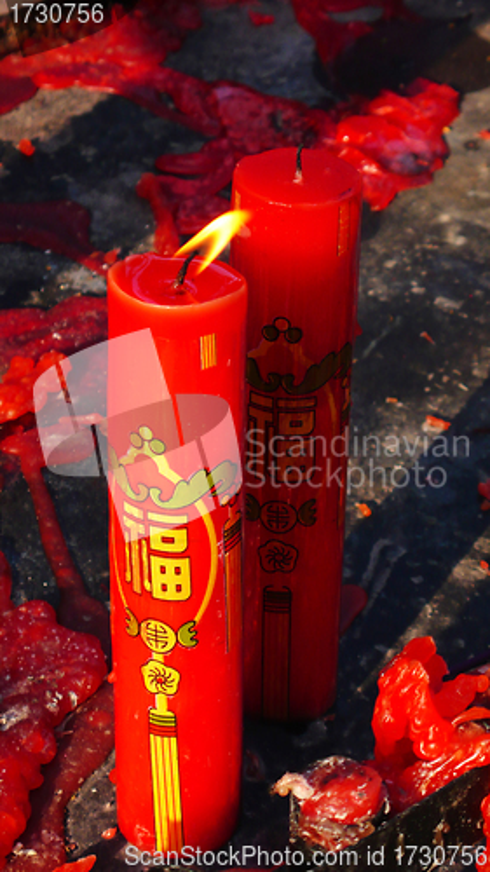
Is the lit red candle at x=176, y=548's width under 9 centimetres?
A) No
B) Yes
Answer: B
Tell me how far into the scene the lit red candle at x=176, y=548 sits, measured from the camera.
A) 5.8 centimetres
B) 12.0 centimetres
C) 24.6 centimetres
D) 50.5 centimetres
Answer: D
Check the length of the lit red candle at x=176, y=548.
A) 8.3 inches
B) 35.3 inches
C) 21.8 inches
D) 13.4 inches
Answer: A
